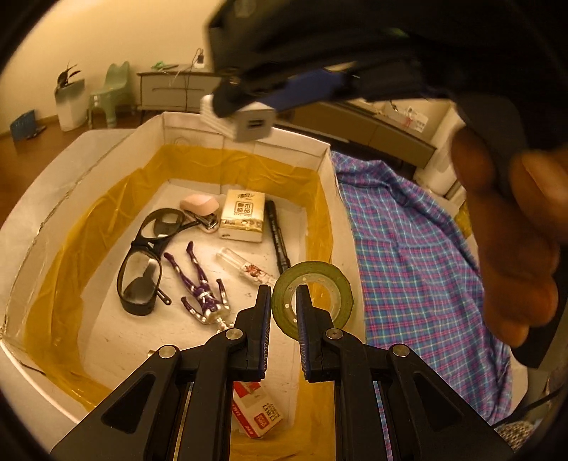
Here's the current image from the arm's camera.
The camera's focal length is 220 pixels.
- Could you estimate how far the point at (385, 367) is from the camera?
- 6.2 cm
- in the picture how much farther away the point at (428, 271) is than the point at (324, 406)
- 20.9 cm
- how far is it the point at (306, 406) to the point at (385, 367)
- 12.1 cm
